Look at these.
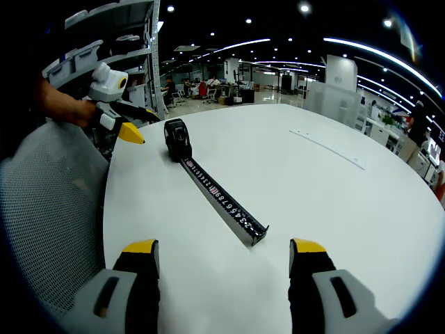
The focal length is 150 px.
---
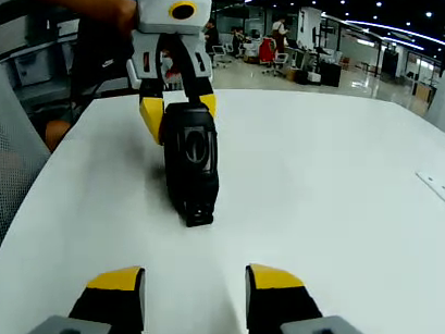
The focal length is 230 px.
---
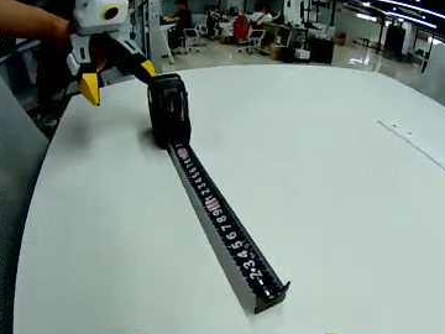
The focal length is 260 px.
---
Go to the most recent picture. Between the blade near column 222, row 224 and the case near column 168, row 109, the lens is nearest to the blade.
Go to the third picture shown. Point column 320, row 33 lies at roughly 433.9 cm from the camera.
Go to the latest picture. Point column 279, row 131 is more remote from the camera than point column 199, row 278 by 19.6 cm.
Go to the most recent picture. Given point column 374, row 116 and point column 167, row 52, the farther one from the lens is point column 167, row 52.
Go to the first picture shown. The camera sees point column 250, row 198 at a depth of 23.1 cm.
